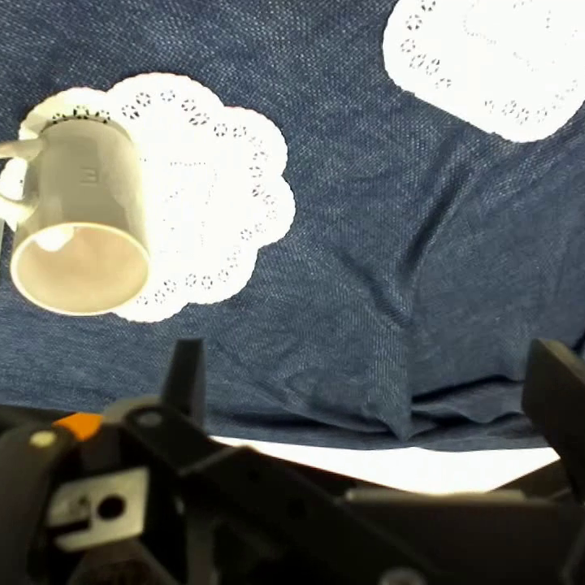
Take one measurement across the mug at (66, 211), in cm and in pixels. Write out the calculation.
Actual span ~ 13.3 cm
Opposite edges: (40, 133), (100, 313)
Span in pixels = sqrt((100 - 40)**2 + (313 - 133)**2) = 190 px
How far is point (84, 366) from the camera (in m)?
0.69
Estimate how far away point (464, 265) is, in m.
0.67
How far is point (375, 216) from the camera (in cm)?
58.0
